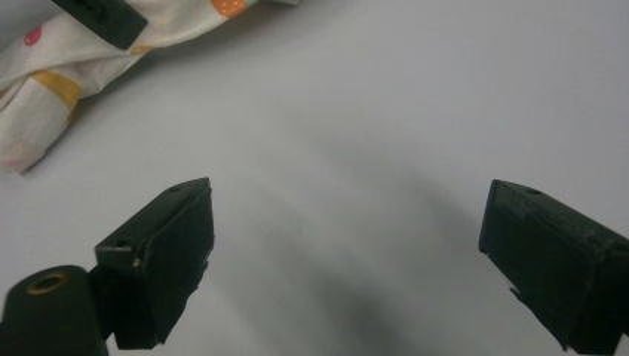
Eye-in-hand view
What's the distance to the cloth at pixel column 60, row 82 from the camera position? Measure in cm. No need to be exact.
19 centimetres

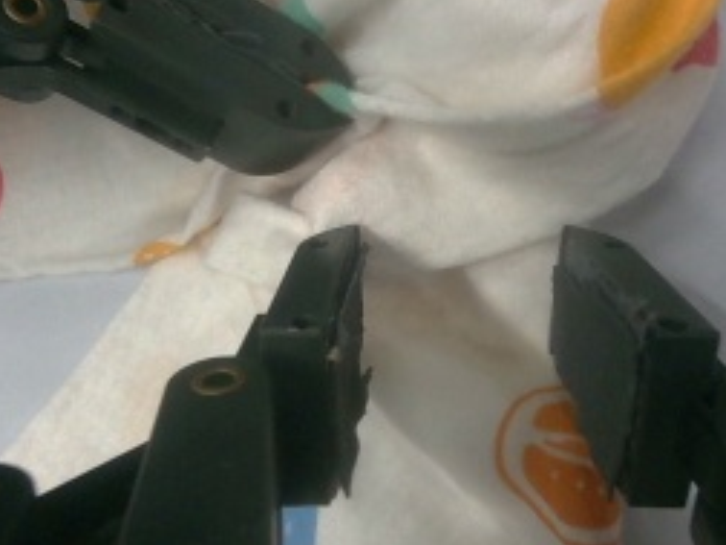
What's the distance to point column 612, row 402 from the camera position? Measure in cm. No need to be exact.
7 centimetres

